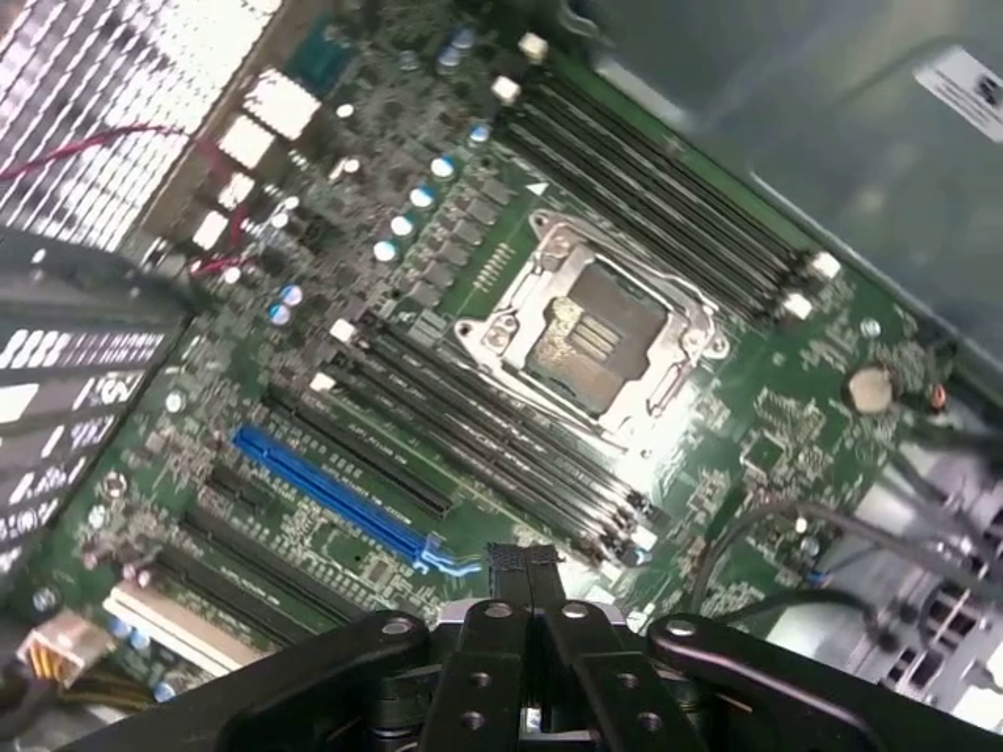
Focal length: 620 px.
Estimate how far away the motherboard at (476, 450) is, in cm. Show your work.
Physical size ≈ 26.4 cm
Edge pixels: (141, 229), (689, 590)
Apparent size = √((689 - 141)² + (590 - 229)²) = 656 px
Depth = focal length × physical size / apparent size = 620 × 26.4 / 656 = 25.0 cm
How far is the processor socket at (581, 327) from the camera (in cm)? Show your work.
Physical size ≈ 8.4 cm
Edge pixels: (511, 284), (679, 388)
Apparent size = √((679 - 511)² + (388 - 284)²) = 198 px
Depth = focal length × physical size / apparent size = 620 × 8.4 / 198 = 26.3 cm
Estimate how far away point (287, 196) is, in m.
0.251
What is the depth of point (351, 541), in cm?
26.2
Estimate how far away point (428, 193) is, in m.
0.248
